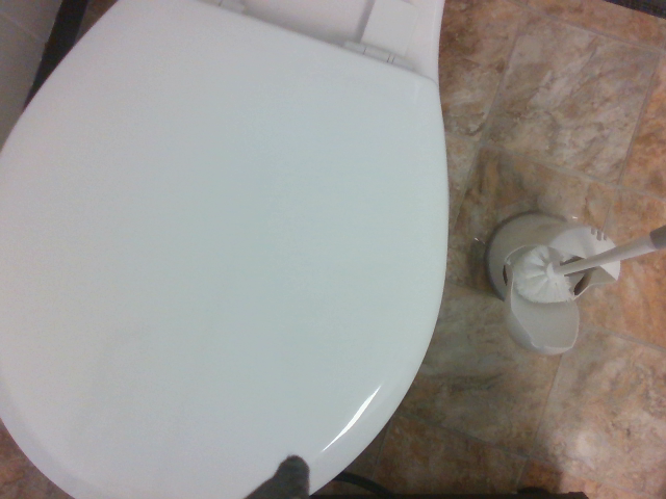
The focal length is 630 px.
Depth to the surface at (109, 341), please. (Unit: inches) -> 18in
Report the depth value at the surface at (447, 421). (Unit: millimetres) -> 873mm
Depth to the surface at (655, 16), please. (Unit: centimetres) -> 89cm
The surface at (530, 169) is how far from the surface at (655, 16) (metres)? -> 0.28m
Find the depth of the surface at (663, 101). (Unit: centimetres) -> 89cm
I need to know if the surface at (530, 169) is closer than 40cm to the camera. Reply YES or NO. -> NO
